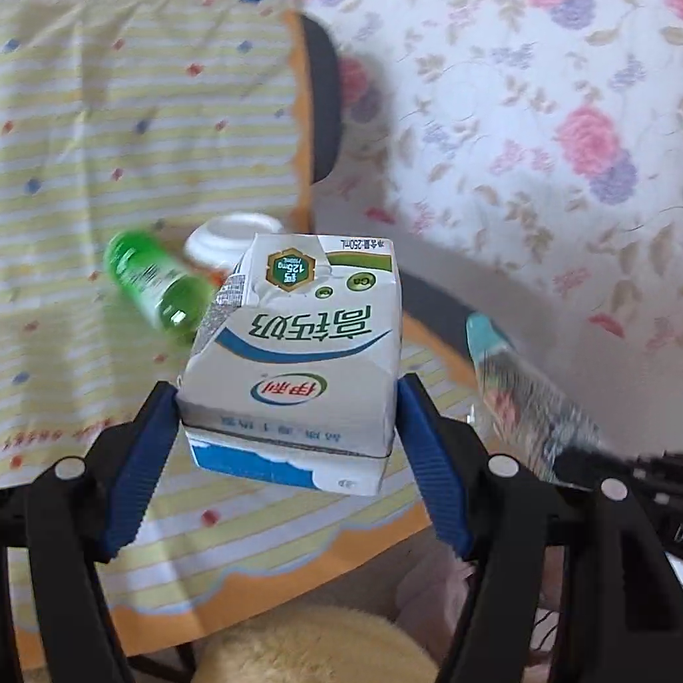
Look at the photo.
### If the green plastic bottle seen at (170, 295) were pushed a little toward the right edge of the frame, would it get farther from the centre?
no

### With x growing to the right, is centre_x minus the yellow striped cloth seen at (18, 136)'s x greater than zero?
yes

